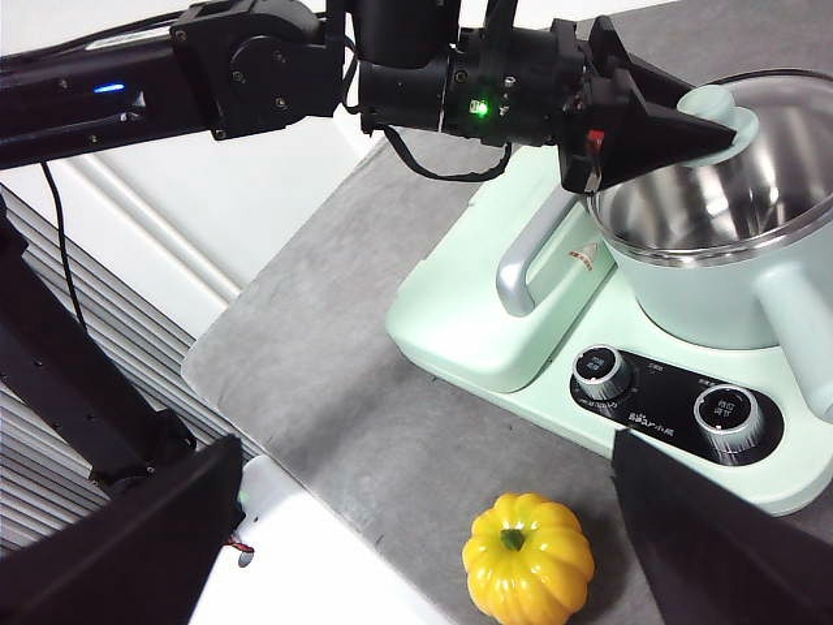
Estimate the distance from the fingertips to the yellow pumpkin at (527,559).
265 mm.

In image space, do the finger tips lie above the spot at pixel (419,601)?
Yes.

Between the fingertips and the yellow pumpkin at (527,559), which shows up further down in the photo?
The yellow pumpkin at (527,559).

